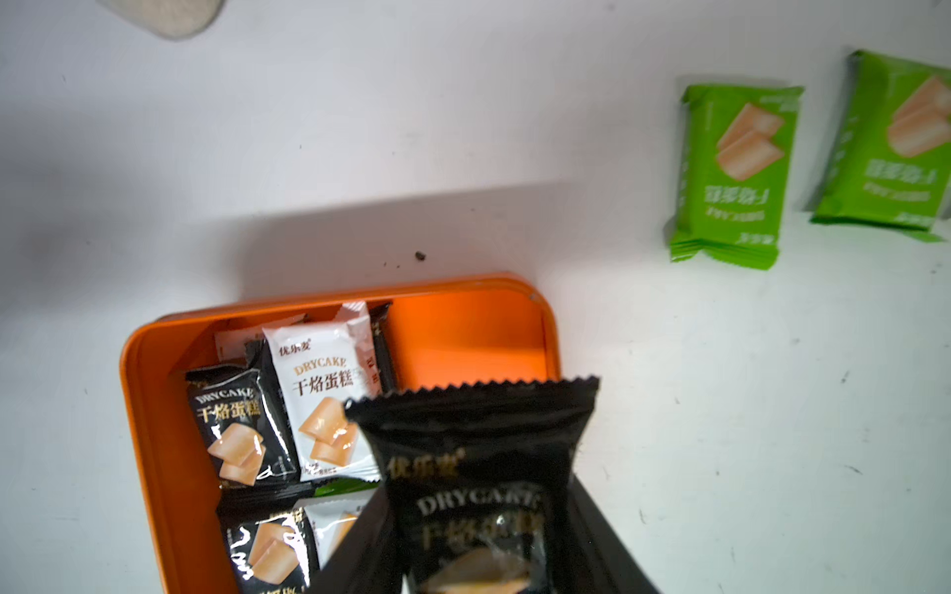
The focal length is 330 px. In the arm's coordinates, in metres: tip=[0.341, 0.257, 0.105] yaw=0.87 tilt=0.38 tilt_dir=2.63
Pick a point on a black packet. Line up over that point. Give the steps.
Black packet: at (479, 462)
Where the gripper would land: (477, 484)
Gap right in the image ≈ 0.002 m
Gap up in the image ≈ 0.021 m
Image right, in the arm's axes = (cos(yaw), sin(yaw)) = (cos(0.87), sin(0.87)) = (0.645, 0.764)
Image up, in the arm's axes = (-sin(yaw), cos(yaw)) = (-0.764, 0.645)
Move = gap right × image right + gap up × image up = 0.002 × (0.645, 0.764) + 0.021 × (-0.764, 0.645) = (-0.015, 0.015) m
Goal = tip + move = (0.341, 0.257) + (-0.015, 0.015) = (0.326, 0.272) m
Distance to move = √((-0.015)² + 0.015²) = 0.021 m
Lined up already (within 0.02 m)? 0.021 ≥ 0.02, so no
